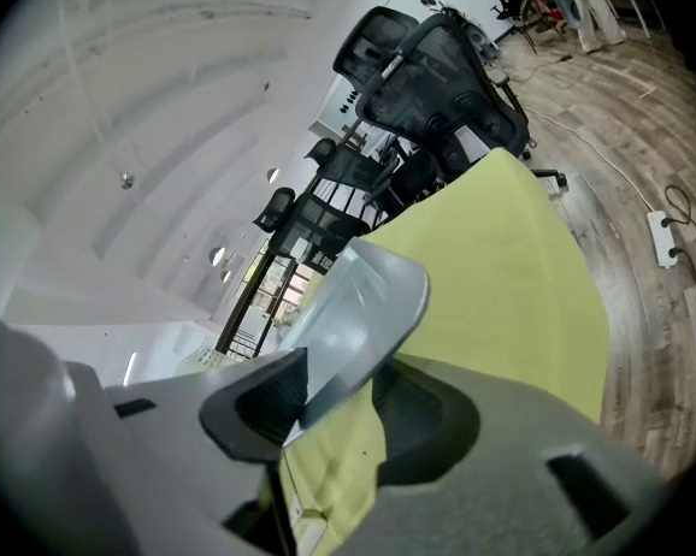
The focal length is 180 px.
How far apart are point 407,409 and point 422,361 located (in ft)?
0.08

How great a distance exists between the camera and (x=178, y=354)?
3.67 m

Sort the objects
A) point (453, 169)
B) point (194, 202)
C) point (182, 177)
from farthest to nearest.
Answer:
point (194, 202)
point (182, 177)
point (453, 169)

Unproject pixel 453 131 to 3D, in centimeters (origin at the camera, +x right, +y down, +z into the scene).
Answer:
(45.5, -60.4, 57.1)

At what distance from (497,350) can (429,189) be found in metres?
1.16

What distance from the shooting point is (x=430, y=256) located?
276mm

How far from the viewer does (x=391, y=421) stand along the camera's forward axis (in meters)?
0.09

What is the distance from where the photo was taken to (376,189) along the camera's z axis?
106.7 cm

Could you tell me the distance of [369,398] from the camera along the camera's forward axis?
239mm

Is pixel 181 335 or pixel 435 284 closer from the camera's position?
pixel 435 284

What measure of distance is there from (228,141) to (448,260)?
17.405ft

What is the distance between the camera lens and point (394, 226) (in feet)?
1.39

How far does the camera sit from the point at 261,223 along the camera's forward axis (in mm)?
1005

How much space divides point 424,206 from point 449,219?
97mm

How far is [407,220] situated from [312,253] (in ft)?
1.07

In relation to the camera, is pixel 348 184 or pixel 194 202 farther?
pixel 194 202

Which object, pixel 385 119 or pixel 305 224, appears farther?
pixel 305 224

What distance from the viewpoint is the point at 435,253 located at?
0.890 ft

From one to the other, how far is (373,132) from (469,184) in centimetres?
194.9

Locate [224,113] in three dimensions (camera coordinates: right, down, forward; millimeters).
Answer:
(-2602, -3452, 2477)

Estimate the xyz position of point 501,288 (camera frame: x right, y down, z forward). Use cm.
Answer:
(16.2, 1.3, 16.2)

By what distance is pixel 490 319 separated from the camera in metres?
0.16

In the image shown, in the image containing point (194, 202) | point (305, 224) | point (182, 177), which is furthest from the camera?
point (194, 202)
